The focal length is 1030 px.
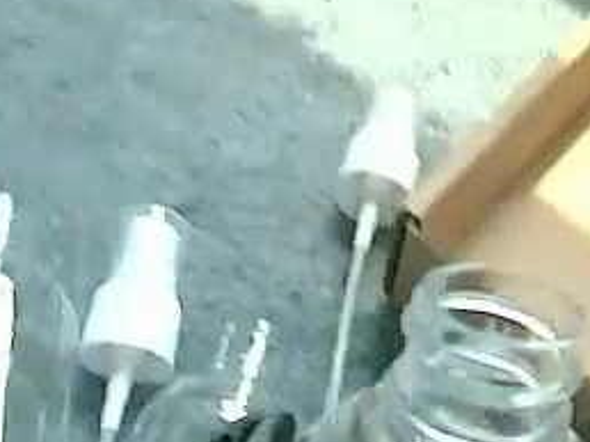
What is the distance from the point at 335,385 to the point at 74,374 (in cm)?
6.6

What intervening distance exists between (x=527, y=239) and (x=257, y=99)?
94mm

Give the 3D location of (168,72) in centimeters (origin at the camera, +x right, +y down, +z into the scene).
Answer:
(-3.8, -4.6, 33.1)

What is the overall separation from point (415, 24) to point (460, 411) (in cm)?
25.6

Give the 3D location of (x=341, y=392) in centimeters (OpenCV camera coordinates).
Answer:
(1.2, 4.6, 27.7)

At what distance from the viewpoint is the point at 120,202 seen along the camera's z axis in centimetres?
30.6

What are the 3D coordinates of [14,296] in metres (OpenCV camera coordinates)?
(-0.072, 0.020, 0.289)

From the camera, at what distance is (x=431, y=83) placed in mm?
335

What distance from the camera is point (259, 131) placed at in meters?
0.32

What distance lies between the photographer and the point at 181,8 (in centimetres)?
34.6

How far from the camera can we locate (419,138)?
32.3cm

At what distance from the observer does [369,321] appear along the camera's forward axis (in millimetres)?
288

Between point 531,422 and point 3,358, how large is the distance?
0.20 metres

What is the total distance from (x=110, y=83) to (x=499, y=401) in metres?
0.24

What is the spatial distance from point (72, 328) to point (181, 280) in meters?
0.03

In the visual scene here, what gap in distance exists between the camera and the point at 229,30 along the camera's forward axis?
1.123 ft

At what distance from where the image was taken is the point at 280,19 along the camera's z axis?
0.35 metres

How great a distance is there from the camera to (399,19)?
1.147 ft
